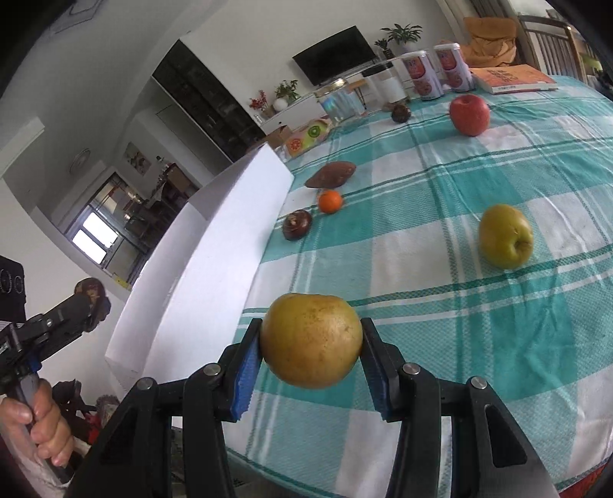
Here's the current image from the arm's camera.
Q1. Which is the far one, the cloth at (399, 253) or the yellow fruit at (311, 334)?
a. the yellow fruit b. the cloth
A1. b

Q2. Would the yellow fruit at (311, 334) go between two walls 1.8 cm apart?
a. No b. Yes
A2. a

Q3. Give an estimate of the distance between the red apple at (469, 111) and the yellow fruit at (311, 334).
a. 164.9 cm b. 16.2 cm c. 76.0 cm d. 35.1 cm
A3. d

Q4. I'd like the distance from the camera to the red apple at (469, 111).
a. 38.8 cm b. 22.0 cm
A4. b

